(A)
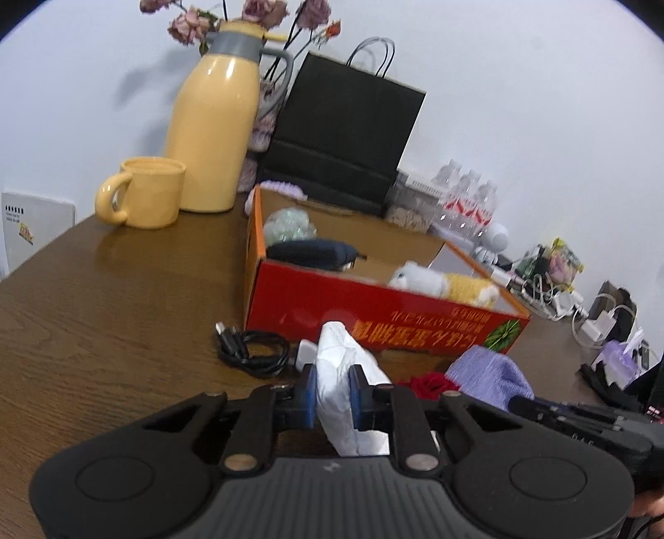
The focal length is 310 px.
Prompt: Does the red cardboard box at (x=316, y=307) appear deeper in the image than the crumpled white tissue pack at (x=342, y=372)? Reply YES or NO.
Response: YES.

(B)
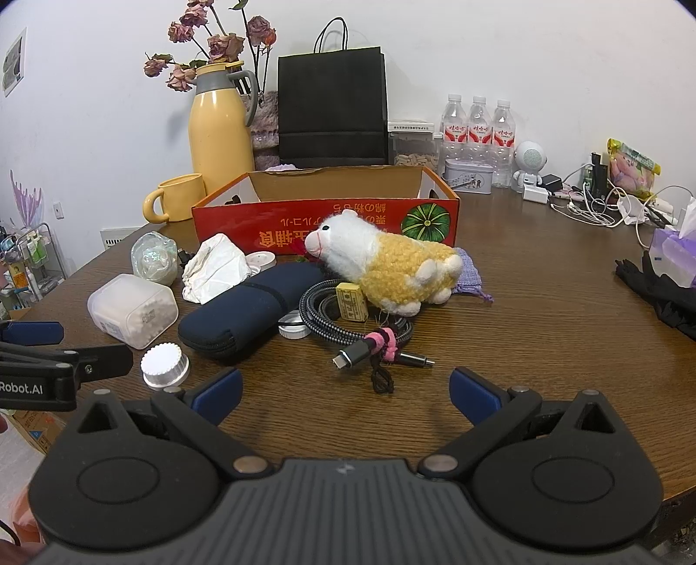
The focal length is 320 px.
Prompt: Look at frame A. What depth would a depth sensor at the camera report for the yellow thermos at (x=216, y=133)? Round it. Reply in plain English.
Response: The camera is 37 cm from the yellow thermos at (x=216, y=133).

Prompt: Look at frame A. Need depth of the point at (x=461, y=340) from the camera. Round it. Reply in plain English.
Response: Roughly 30 cm.

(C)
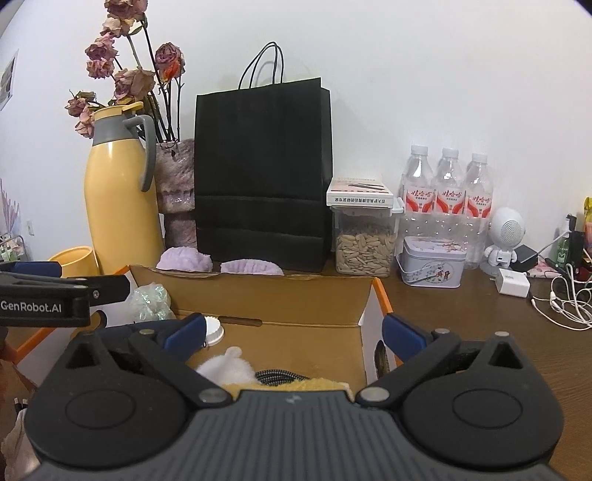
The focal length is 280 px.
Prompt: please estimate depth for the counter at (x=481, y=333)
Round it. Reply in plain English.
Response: Its depth is about 28 cm.

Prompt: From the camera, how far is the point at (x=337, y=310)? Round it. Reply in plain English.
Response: 31 cm, roughly.

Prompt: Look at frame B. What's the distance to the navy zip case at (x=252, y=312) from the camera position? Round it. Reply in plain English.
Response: Maybe 23 cm.

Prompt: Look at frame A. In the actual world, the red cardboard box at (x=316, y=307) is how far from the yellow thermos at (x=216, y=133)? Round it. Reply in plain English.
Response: Roughly 32 cm.

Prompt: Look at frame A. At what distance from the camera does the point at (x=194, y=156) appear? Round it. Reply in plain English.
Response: Approximately 38 cm.

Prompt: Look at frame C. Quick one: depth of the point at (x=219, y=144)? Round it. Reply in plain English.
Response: About 46 cm from the camera.

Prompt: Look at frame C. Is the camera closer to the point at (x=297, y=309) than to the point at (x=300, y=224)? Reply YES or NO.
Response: YES.

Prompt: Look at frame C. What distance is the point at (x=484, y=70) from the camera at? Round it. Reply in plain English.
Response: About 36 cm from the camera.

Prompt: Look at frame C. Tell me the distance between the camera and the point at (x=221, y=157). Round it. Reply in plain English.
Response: The camera is 47 cm from the point at (x=221, y=157).

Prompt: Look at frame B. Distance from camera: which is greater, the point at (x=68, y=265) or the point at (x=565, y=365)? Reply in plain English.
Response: the point at (x=68, y=265)

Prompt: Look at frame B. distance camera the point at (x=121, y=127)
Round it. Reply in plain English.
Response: 85 cm, roughly.

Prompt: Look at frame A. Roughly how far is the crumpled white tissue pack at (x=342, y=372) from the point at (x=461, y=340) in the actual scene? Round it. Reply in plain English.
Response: Estimated: 21 cm.

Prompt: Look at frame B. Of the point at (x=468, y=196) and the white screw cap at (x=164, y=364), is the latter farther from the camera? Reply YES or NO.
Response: NO.

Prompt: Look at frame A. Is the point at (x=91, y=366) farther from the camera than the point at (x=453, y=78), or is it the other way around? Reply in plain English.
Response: I think the point at (x=453, y=78).

